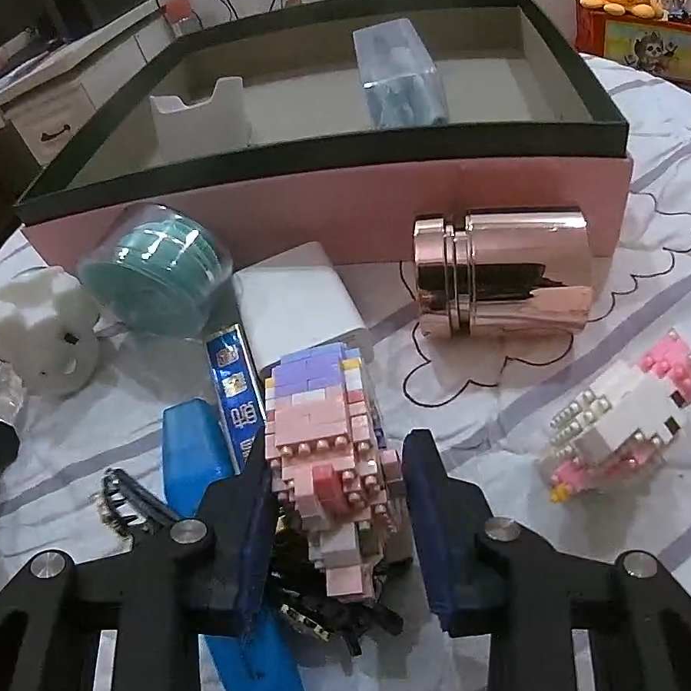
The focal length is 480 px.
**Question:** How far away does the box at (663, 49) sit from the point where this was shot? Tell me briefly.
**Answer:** The z-distance from the camera to the box at (663, 49) is 0.761 metres.

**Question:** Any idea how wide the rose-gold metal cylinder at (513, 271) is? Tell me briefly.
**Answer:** Width-wise, the rose-gold metal cylinder at (513, 271) comes in at 0.038 metres.

